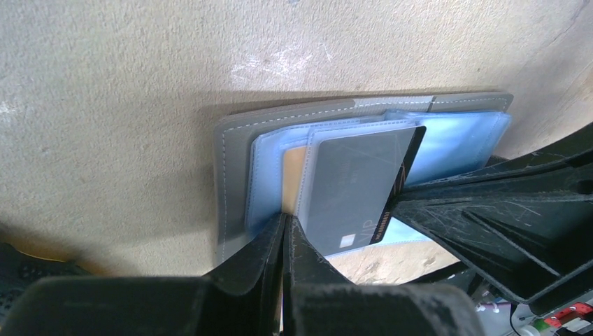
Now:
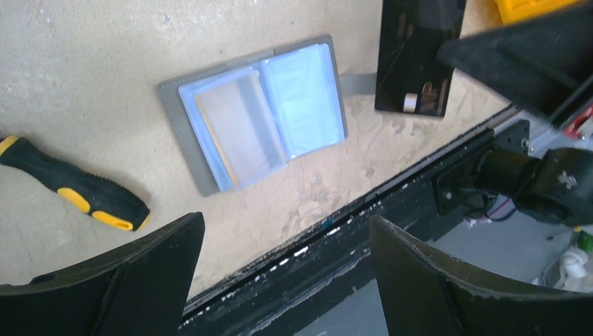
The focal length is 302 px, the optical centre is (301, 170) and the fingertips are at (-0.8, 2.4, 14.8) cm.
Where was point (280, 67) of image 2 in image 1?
[430, 134]
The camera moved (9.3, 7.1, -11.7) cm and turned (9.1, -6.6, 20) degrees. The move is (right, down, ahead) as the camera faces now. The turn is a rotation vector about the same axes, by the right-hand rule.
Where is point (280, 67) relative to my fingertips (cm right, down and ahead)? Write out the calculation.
Match in image 1: (430, 134)
Lens distortion: small
Corrected for the turn = (430, 134) rotated by (-9.1, 6.6, -20) degrees = (457, 131)
Parallax in x = 457 − 280 = 177 px
Pixels from centre = 457 − 301 = 156 px
Depth = (focal length × move right − pixels from centre × move ahead) / parallax = (302 × 9.3 − 156 × (-11.7)) / 177 = (2808.6 − (-1825.2)) / 177 = 4633.8 / 177 = 26.2 cm
Right of the camera = (x − centre x) × depth / focal length = (280 − 301) × 26.2 / 302 = -1.8 cm
Down from the camera = (y − centre y) × depth / focal length = (67 − 170) × 26.2 / 302 = -8.9 cm
Offset = (right, down, depth) − fingertips = (-1.8, -8.9, 26.2) − (-0.8, 2.4, 14.8) = (-1.0, -11.3, 11.4) cm
Between the fingers? no
